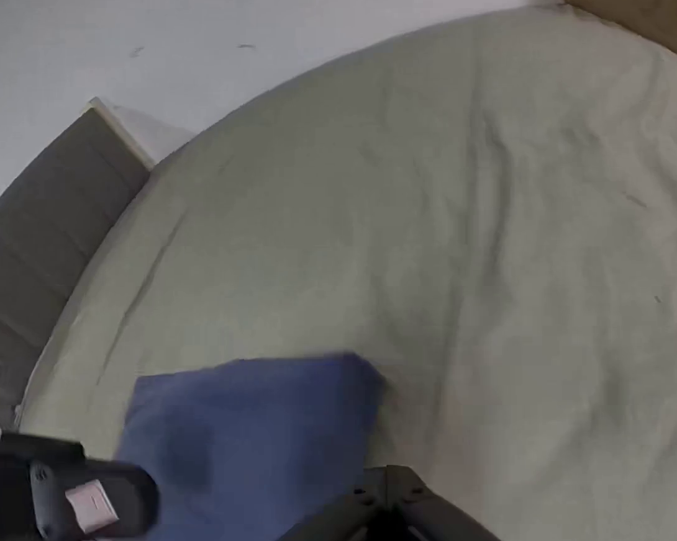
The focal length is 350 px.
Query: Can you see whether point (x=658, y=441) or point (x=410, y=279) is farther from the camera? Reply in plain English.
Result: Between point (x=658, y=441) and point (x=410, y=279), the object deeper in the scene is point (x=410, y=279).
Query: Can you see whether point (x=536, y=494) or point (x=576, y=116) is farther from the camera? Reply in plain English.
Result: Between point (x=536, y=494) and point (x=576, y=116), the object deeper in the scene is point (x=576, y=116).
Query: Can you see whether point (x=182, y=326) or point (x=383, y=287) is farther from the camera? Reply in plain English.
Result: Between point (x=182, y=326) and point (x=383, y=287), the object deeper in the scene is point (x=182, y=326).
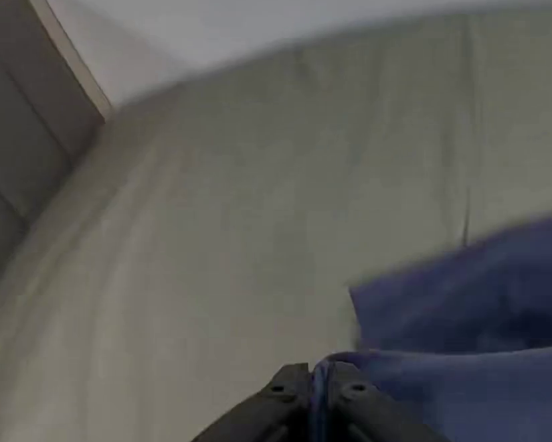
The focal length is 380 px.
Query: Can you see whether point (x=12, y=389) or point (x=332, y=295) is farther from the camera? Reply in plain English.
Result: Between point (x=12, y=389) and point (x=332, y=295), the object deeper in the scene is point (x=12, y=389).
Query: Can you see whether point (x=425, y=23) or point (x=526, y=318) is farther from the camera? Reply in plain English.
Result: Between point (x=425, y=23) and point (x=526, y=318), the object deeper in the scene is point (x=425, y=23).
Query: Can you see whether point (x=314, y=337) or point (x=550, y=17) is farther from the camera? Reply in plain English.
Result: Between point (x=314, y=337) and point (x=550, y=17), the object deeper in the scene is point (x=550, y=17).
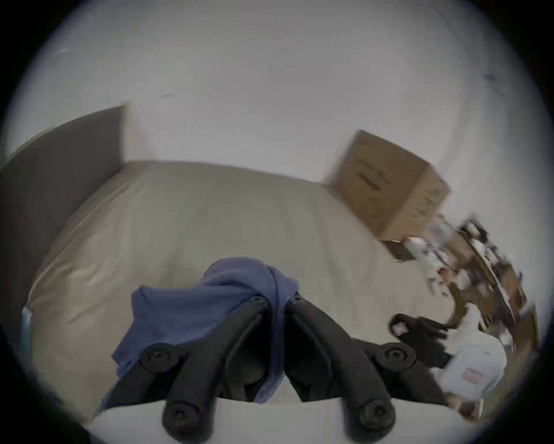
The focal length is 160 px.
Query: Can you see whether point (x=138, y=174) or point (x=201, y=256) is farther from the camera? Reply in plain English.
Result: Between point (x=138, y=174) and point (x=201, y=256), the object deeper in the scene is point (x=138, y=174).
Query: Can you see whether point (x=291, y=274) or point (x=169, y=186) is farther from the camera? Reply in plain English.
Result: Between point (x=291, y=274) and point (x=169, y=186), the object deeper in the scene is point (x=169, y=186).
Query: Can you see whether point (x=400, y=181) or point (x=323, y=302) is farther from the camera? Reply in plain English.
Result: Between point (x=400, y=181) and point (x=323, y=302), the object deeper in the scene is point (x=400, y=181).
